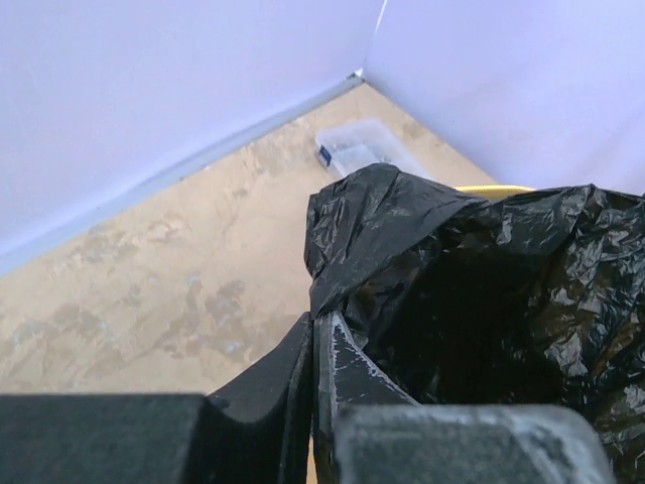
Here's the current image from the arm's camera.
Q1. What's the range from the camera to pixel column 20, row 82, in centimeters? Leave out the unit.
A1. 43

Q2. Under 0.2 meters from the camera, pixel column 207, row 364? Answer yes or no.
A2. No

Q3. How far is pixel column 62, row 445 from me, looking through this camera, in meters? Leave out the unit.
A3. 0.03

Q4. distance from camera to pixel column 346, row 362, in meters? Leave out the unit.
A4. 0.10

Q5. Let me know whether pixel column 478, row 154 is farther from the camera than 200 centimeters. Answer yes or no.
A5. No

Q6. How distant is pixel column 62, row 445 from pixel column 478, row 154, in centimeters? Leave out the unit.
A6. 91

